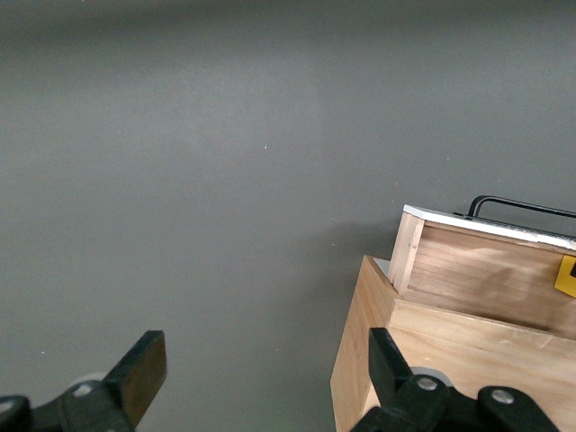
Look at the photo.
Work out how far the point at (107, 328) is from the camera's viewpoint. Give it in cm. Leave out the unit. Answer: 65.1
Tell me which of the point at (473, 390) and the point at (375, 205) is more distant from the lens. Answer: point at (375, 205)
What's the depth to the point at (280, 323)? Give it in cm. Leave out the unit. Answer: 63.7
